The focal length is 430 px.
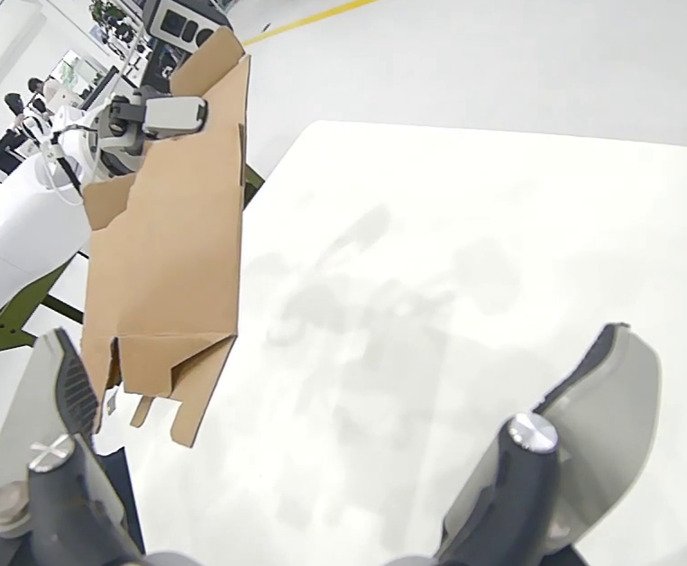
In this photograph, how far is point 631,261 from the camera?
300 millimetres

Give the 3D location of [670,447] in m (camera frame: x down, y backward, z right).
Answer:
(0.089, -0.234, 0.179)

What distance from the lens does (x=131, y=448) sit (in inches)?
23.38

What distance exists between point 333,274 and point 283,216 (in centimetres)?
18.7

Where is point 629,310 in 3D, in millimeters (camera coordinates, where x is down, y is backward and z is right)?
(17, -285, 185)

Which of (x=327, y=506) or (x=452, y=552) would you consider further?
(x=327, y=506)

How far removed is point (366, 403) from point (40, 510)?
1.088 feet

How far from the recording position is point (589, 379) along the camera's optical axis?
0.082m

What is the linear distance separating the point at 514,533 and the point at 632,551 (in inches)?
8.85

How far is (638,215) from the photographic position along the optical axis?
31.2 centimetres

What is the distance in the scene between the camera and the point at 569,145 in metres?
0.381

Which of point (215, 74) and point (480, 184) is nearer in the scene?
point (215, 74)

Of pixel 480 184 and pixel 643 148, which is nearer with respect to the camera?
pixel 643 148

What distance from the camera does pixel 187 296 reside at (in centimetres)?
22.8

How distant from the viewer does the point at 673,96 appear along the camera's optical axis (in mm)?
1070

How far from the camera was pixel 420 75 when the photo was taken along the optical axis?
1.866 meters

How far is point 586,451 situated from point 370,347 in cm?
33.8

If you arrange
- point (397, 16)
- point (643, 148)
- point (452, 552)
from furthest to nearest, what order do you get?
point (397, 16) > point (643, 148) > point (452, 552)

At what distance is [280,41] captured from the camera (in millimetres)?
3316

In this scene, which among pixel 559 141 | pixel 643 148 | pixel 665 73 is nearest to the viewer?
pixel 643 148

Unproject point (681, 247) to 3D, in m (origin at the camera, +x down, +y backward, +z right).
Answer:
(-0.024, -0.283, 0.218)
